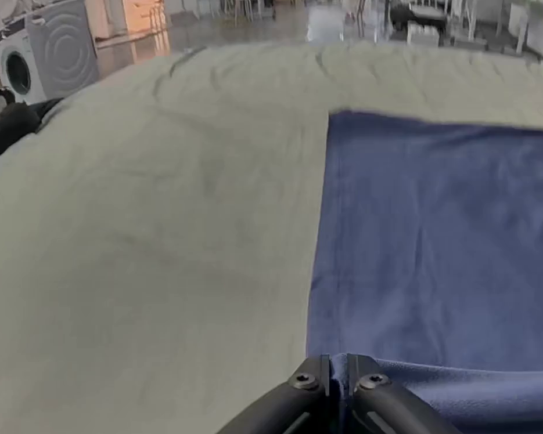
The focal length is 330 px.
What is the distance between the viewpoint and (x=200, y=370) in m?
0.196

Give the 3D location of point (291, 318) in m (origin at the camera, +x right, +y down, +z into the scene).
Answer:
(0.012, 0.069, 0.219)

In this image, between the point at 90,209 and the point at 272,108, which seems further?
the point at 272,108

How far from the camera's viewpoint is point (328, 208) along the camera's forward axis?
0.304m

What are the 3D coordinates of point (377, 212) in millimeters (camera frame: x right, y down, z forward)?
(96, -4, 289)

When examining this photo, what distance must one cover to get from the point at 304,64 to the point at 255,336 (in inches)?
25.81

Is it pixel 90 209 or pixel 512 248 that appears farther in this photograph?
pixel 90 209

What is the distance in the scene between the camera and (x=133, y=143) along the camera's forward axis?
470 millimetres

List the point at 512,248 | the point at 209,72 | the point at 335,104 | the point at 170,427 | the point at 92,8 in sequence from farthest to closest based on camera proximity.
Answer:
the point at 92,8
the point at 209,72
the point at 335,104
the point at 512,248
the point at 170,427

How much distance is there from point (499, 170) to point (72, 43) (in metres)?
2.628

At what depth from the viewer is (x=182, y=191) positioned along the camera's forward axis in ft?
1.155

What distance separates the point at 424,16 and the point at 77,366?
13.810ft

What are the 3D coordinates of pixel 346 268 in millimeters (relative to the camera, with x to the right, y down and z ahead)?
(56, 39, 245)

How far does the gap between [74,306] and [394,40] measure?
3895mm

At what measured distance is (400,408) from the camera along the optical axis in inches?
2.73

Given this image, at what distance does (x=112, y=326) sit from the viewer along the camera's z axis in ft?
0.750

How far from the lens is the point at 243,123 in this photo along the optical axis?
472mm

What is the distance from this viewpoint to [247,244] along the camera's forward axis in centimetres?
27.9

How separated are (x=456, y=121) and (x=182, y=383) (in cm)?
47.6

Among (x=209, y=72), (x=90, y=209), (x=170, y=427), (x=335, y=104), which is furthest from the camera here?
(x=209, y=72)

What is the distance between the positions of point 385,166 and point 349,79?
0.328 metres

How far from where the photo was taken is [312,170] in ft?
1.160

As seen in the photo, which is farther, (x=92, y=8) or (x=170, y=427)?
(x=92, y=8)
